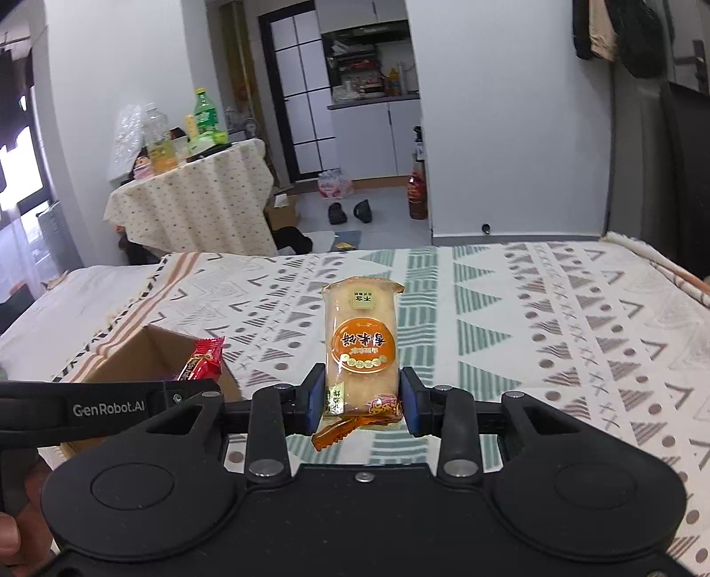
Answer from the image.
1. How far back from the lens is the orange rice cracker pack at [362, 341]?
0.140 metres
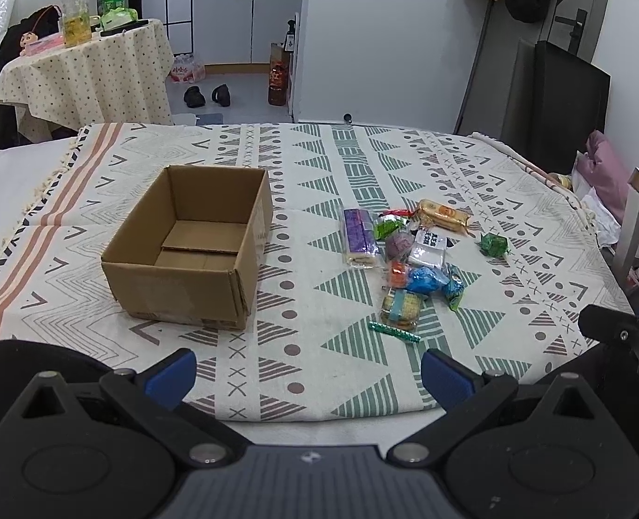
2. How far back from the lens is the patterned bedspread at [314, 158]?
0.702 metres
